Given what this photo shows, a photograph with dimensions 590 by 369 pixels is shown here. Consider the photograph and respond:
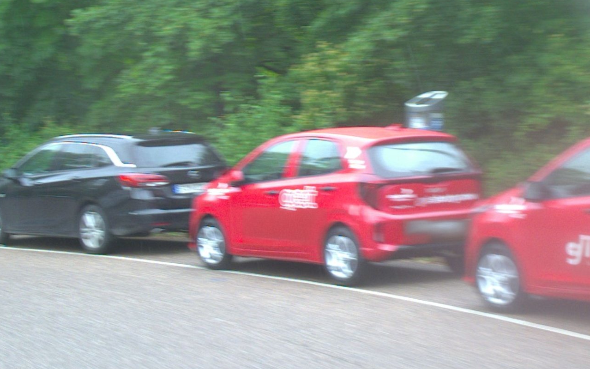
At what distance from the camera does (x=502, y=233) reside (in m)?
12.6

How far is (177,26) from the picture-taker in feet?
81.5

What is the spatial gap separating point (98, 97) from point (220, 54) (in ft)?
26.9

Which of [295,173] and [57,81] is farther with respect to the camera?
[57,81]

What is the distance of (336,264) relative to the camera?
15.4 m

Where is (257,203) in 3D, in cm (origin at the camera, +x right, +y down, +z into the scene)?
(-38, 20, 1633)

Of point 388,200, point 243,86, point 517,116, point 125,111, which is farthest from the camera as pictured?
point 125,111

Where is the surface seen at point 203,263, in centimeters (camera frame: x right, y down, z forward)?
(-102, 87, 1763)

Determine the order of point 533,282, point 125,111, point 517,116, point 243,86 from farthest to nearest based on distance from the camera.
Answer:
point 125,111
point 243,86
point 517,116
point 533,282

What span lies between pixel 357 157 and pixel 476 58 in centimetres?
674

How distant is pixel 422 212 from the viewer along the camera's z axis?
14.9 metres

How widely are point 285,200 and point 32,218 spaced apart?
6032 millimetres

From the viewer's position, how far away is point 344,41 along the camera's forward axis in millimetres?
24271

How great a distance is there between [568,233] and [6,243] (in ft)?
37.4

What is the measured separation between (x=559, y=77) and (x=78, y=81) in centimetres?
1479

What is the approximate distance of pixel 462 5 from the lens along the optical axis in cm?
2051

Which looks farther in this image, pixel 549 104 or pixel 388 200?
pixel 549 104

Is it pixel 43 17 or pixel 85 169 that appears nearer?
pixel 85 169

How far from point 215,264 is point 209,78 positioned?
8.71 meters

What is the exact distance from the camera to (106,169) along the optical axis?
771 inches

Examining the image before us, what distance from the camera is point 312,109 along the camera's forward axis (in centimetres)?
2518

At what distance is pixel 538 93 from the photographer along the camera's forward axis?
1999cm

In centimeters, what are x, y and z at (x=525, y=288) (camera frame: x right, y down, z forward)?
(183, 82, 1259)
